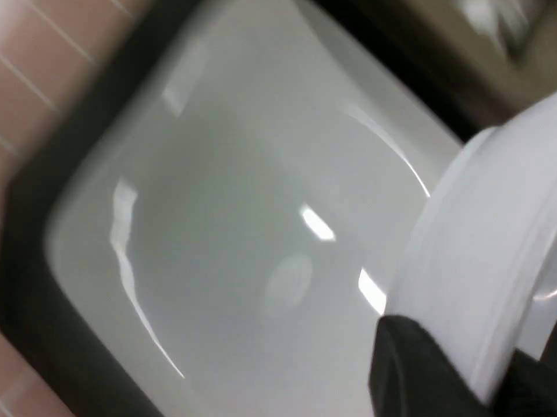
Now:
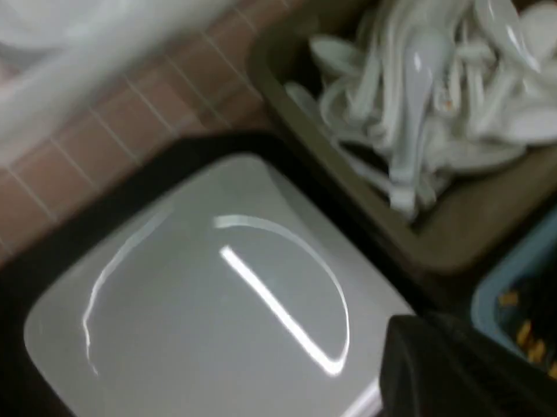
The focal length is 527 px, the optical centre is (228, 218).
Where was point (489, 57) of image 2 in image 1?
out of view
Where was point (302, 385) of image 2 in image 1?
hidden
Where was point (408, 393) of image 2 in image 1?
on the gripper
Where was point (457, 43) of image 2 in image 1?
out of view
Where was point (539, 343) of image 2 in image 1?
out of view
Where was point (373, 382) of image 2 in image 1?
[472, 333]
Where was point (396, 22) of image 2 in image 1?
out of view
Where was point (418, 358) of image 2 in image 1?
on the gripper
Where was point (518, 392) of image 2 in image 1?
on the gripper
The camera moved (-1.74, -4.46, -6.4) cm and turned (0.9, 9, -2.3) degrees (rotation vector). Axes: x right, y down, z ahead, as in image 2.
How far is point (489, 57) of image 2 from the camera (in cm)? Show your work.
In image 1: out of view, so can't triangulate
Depth ≈ 39.3 cm
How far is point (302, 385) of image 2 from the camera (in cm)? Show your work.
In image 1: hidden, so can't triangulate
Depth ≈ 39.6 cm
